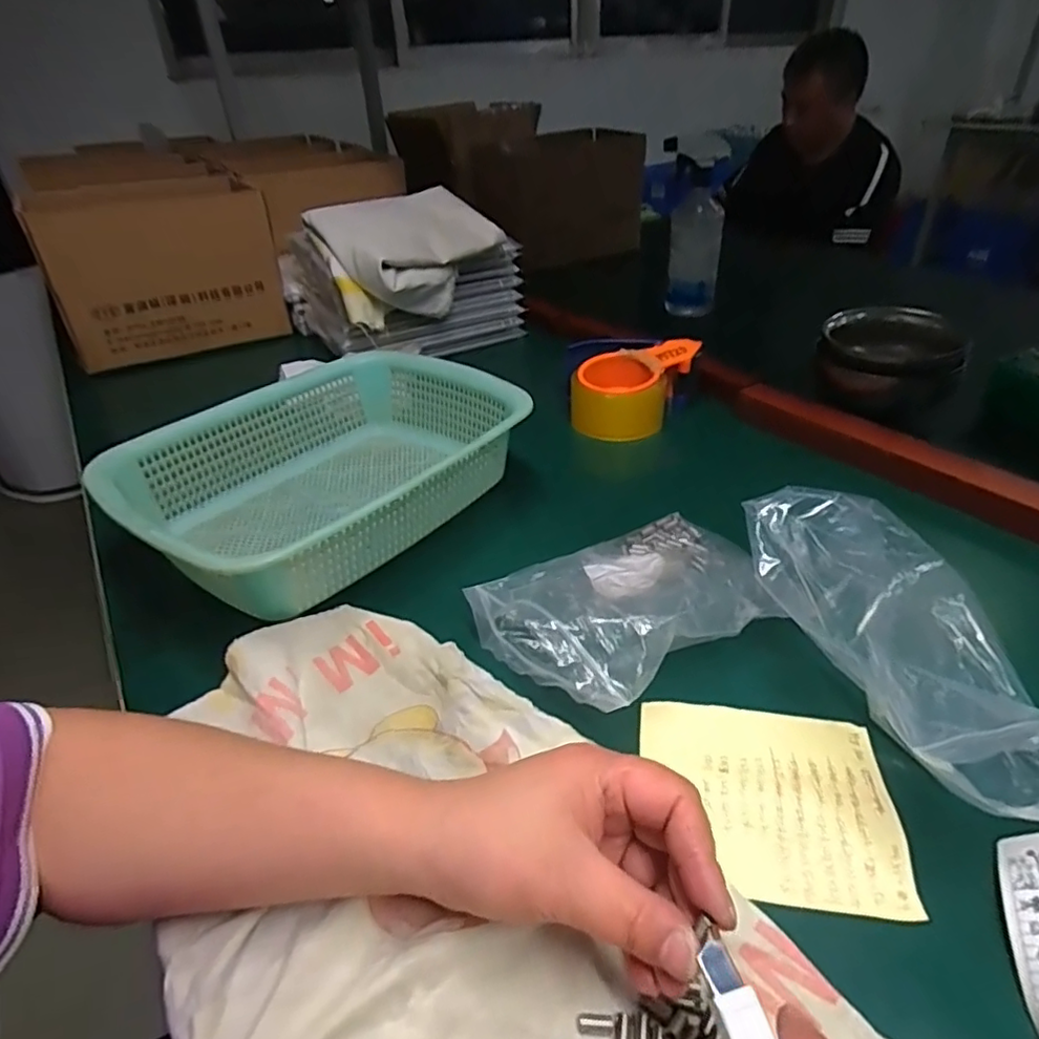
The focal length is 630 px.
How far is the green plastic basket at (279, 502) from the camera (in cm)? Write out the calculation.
Endpoints: (146, 544), (528, 394)
Actual size ~ 33.5 cm
Size in pixels = sqrt((528 - 146)**2 + (544 - 394)**2) = 410 px
Depth = focal length * actual size / size in pixels = 630 * 33.5 / 410 = 51.5 cm
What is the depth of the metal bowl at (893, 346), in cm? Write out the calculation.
Endpoints: (819, 338), (967, 356)
Actual size ~ 15.0 cm
Size in pixels = sqrt((967 - 819)**2 + (356 - 338)**2) = 149 px
Depth = focal length * actual size / size in pixels = 630 * 15.0 / 149 = 63.4 cm
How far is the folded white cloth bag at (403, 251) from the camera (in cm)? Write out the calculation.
Endpoints: (313, 209), (446, 314)
Actual size ~ 21.3 cm
Size in pixels = sqrt((446 - 313)**2 + (314 - 209)**2) = 169 px
Depth = focal length * actual size / size in pixels = 630 * 21.3 / 169 = 79.4 cm
